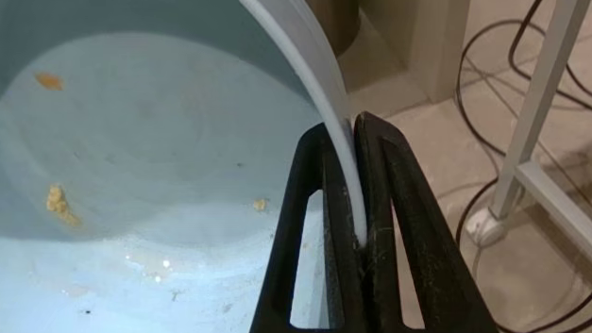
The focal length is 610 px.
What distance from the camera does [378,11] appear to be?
1028 mm

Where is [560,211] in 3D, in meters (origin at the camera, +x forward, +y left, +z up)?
(0.685, -0.299, -0.051)

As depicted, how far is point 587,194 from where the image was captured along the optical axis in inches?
33.65

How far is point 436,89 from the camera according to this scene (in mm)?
953

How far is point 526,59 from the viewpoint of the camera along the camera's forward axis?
1.017m

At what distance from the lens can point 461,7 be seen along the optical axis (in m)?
0.829

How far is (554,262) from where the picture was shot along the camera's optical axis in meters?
0.802

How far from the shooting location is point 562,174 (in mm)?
879

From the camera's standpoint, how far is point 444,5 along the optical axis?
82.5 centimetres

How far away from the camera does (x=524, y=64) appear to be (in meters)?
1.011
